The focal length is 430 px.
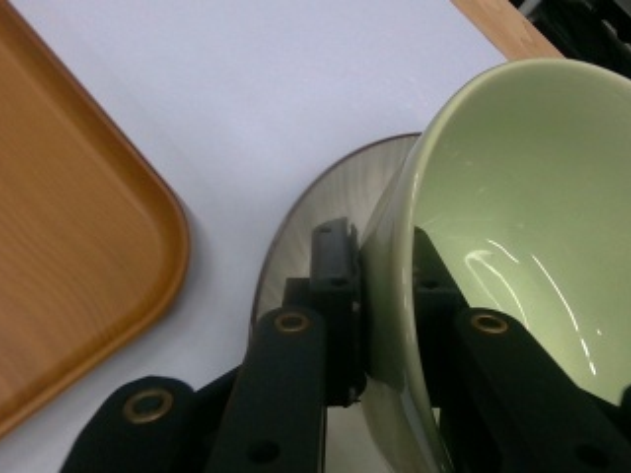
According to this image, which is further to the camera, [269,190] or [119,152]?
[269,190]

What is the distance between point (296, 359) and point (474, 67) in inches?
9.59

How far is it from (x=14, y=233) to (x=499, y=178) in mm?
160

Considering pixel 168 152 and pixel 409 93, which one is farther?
pixel 409 93

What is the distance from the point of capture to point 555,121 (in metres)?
0.119

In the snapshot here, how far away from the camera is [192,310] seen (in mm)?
147

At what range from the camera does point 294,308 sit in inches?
3.05

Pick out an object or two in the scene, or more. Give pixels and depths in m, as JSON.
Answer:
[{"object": "pale green bowl", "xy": [578, 259], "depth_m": 0.148}, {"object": "white saucer", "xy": [320, 209], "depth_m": 0.148}]

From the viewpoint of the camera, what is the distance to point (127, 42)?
0.180 meters

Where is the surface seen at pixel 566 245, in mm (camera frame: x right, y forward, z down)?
(90, 151, 3)

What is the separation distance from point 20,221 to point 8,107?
4.5cm

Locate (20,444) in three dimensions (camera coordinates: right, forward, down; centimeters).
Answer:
(-8.1, 11.9, 5.8)

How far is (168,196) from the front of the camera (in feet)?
0.479

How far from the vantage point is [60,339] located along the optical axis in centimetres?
12.9

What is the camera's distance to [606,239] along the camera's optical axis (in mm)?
137

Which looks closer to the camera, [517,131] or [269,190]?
[517,131]

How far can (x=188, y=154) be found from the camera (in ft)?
0.556

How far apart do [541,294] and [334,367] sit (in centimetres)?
11.8
